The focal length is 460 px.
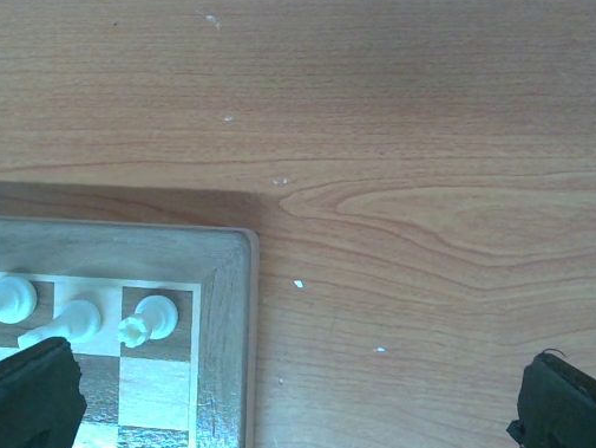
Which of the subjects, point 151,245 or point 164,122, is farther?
point 164,122

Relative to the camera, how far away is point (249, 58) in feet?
0.69

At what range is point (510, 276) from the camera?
0.677 ft

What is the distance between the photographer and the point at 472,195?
0.675ft

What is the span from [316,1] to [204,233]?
11.6 cm

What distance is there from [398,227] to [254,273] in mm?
68

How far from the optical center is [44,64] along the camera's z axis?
219 mm

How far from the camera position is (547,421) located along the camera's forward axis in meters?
0.08

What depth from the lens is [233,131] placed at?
0.699 feet

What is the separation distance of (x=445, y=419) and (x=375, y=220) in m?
0.10

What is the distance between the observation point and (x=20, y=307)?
0.628 ft

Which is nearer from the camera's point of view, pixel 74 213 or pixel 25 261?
pixel 25 261

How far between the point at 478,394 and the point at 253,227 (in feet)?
0.42

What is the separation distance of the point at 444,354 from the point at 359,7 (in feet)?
0.53

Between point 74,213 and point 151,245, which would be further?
point 74,213

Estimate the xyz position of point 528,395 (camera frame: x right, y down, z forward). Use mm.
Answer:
(45, 33, 90)

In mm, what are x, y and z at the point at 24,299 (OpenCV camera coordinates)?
(-115, 32, 193)

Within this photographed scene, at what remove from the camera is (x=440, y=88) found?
20.4cm

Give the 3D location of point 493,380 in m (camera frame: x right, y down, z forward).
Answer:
(0.088, 0.070, 0.209)

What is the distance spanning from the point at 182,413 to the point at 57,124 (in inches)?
5.74

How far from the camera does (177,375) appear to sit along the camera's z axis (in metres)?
0.20
